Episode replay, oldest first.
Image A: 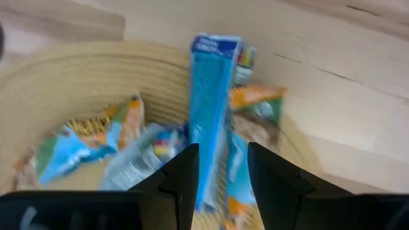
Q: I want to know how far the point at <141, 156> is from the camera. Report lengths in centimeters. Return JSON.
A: {"value_cm": 14.3}
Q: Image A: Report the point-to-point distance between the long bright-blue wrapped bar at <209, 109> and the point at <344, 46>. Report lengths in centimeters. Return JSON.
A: {"value_cm": 9.3}
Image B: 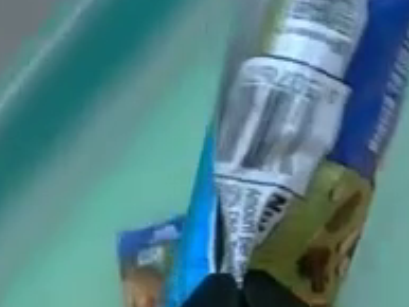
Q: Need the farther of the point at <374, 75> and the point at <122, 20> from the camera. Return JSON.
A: {"value": "point at <122, 20>"}
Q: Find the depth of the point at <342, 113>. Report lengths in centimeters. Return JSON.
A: {"value_cm": 10.7}
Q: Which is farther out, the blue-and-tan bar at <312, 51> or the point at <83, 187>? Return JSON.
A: {"value": "point at <83, 187>"}
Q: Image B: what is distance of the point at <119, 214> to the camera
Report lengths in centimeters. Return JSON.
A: {"value_cm": 28.3}
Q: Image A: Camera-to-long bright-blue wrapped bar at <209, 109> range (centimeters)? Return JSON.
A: {"value_cm": 12.6}
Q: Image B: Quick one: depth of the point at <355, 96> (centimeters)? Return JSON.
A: {"value_cm": 10.8}
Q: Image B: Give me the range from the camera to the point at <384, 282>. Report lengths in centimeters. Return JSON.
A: {"value_cm": 23.6}
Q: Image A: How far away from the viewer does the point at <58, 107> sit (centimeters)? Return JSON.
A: {"value_cm": 16.0}
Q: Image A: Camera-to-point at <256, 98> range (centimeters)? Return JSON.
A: {"value_cm": 12.4}
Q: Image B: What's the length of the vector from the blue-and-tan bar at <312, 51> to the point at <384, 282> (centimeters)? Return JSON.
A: {"value_cm": 15.1}
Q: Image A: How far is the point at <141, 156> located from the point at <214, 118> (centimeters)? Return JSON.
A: {"value_cm": 5.9}
